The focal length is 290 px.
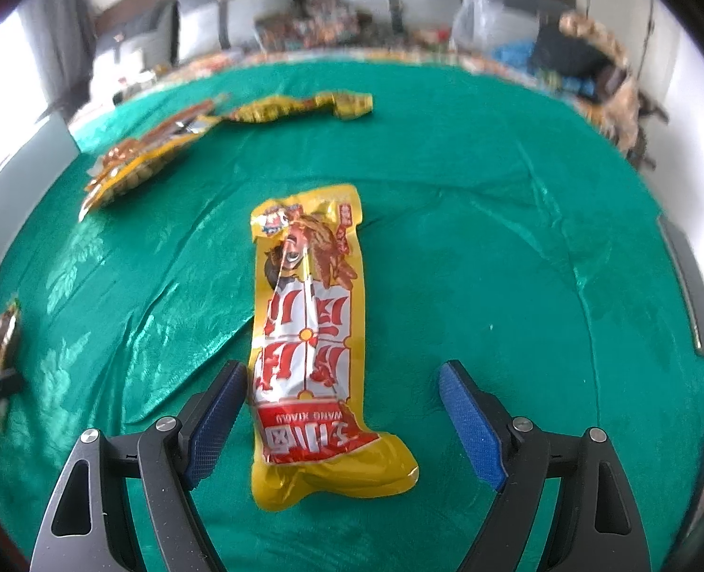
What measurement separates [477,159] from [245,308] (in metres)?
0.198

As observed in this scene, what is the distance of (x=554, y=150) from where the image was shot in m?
0.222

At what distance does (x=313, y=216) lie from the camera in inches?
5.64

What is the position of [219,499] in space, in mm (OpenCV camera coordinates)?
(-54, 89, 87)

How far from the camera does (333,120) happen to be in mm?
233

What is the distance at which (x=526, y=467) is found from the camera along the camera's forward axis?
0.170 ft

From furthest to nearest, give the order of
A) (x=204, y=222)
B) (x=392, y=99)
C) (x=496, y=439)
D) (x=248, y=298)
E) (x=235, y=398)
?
(x=392, y=99)
(x=204, y=222)
(x=248, y=298)
(x=235, y=398)
(x=496, y=439)

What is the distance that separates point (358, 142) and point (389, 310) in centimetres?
14.6

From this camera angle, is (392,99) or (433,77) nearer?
(392,99)

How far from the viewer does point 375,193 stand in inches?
6.90

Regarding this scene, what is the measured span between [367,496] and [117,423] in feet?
0.409

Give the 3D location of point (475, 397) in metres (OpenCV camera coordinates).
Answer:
(0.041, 0.036, 0.084)

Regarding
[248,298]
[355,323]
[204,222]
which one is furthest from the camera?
[204,222]

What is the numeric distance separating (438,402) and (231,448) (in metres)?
0.088

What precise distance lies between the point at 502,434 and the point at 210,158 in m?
0.261

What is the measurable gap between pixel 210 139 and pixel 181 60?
118.4cm

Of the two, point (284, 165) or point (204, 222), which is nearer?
point (204, 222)

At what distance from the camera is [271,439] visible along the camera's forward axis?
8.9cm

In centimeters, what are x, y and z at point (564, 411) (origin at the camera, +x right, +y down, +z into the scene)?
(10.2, 5.9, 10.2)

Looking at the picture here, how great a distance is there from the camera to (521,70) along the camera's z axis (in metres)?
0.645

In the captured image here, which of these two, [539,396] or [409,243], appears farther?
[409,243]

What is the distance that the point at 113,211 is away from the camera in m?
0.184

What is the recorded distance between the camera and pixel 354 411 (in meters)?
0.100
